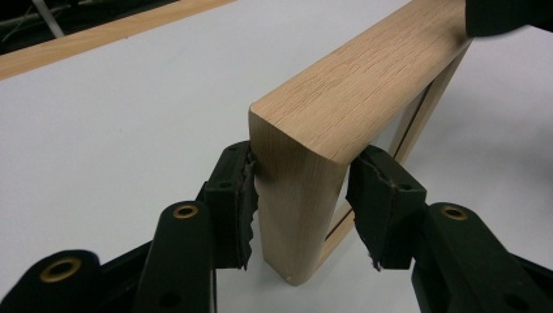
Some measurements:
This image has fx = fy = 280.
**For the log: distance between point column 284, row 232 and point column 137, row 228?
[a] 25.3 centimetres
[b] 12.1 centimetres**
b

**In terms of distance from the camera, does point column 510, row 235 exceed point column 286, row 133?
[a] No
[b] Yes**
b

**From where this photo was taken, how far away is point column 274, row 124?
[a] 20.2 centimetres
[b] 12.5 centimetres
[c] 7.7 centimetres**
c

